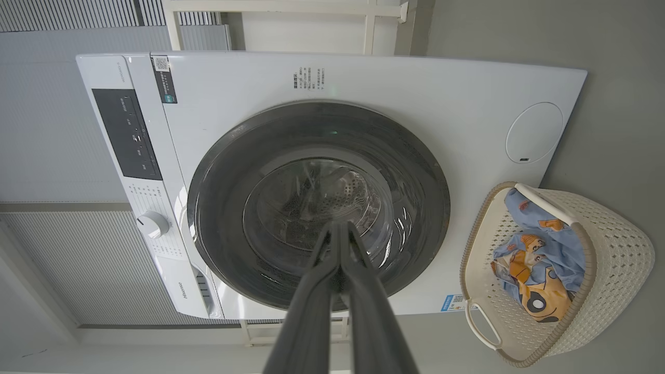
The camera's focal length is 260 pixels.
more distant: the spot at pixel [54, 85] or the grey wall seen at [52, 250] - the grey wall seen at [52, 250]
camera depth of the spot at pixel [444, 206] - 43.8 centimeters
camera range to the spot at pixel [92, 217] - 125.8 centimeters
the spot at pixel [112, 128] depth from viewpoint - 39.5 centimeters
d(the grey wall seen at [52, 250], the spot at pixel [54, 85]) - 98.6 centimeters
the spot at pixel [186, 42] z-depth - 99.8 centimeters
